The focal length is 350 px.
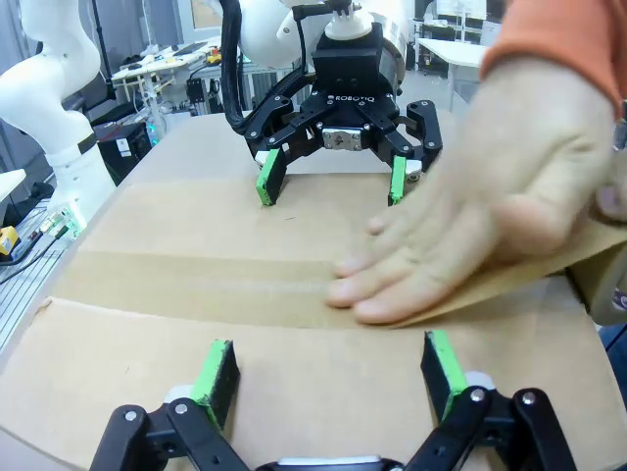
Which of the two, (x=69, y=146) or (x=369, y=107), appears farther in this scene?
(x=69, y=146)

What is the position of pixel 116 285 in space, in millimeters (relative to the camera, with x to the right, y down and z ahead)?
(-130, 26, 206)

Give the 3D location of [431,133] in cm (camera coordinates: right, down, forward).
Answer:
(8.3, -7.9, 23.4)

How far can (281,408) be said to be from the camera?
13.1 centimetres

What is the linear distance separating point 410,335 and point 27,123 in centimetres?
67.1

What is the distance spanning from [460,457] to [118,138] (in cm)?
211.2

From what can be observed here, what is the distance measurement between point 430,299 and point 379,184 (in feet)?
0.420

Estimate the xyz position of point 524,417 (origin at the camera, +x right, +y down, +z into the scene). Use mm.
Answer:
(60, 49, 80)

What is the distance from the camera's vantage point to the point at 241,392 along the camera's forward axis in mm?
137

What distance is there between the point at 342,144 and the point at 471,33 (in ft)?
14.385

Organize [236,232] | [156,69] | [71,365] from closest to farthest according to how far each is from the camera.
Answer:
[71,365], [236,232], [156,69]

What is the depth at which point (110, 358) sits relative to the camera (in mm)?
162

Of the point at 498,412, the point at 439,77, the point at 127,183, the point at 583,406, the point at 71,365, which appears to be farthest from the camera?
the point at 439,77

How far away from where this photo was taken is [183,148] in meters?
0.605

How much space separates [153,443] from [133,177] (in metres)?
0.547

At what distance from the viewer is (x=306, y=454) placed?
4.54 inches

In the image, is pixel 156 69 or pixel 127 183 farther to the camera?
pixel 156 69

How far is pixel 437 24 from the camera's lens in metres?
3.362

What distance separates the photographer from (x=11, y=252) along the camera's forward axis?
0.601 metres

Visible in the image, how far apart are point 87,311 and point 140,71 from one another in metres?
1.986

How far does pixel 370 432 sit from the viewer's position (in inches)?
4.75

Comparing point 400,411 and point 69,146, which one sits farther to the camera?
point 69,146

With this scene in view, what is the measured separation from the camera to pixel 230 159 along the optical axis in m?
0.551
